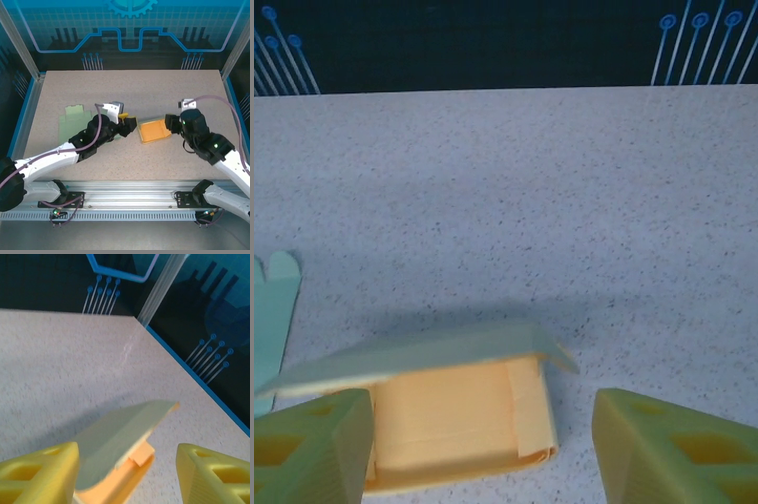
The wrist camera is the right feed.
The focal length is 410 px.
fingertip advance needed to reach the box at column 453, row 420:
181 millimeters
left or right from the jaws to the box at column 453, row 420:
left
